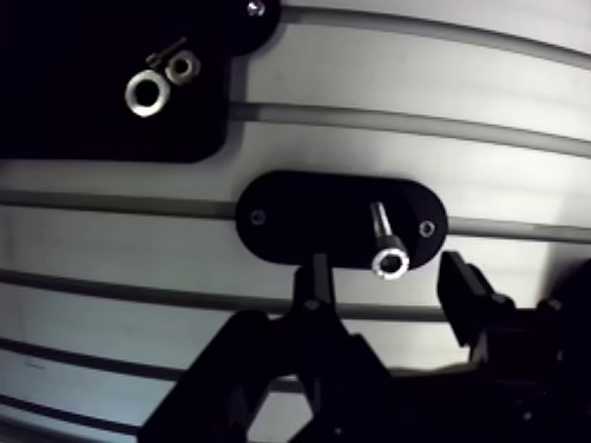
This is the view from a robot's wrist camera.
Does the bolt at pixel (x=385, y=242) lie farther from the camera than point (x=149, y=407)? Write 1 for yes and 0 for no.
0

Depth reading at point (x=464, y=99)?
0.211 m

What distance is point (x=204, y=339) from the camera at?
0.244 m

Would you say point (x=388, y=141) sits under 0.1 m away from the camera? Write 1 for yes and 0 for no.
0

